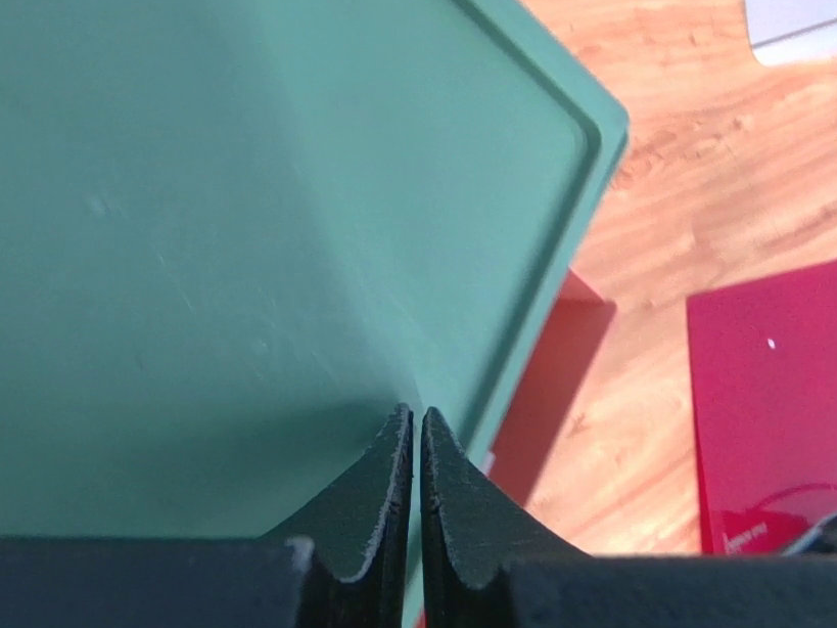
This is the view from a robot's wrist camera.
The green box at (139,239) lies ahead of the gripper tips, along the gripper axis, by 1.2 cm.
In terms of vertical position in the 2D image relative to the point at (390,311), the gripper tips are further down.
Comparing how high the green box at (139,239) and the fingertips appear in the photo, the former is higher.
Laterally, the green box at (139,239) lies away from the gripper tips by 5.2 cm to the left.
